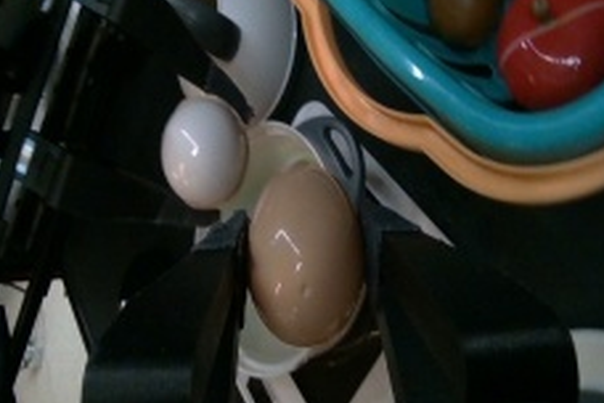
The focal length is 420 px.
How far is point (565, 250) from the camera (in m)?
0.226
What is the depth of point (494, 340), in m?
0.073
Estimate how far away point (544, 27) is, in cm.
18.2
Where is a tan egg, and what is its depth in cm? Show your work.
Position in the image: (305, 231)
Edge pixels: (250, 255), (364, 255)
Size in pixels = 364 − 250 = 114 px
True size ≈ 3.3 cm
Depth = focal length × true size ÷ size in pixels = 420 × 3.3 ÷ 114 = 12.2 cm
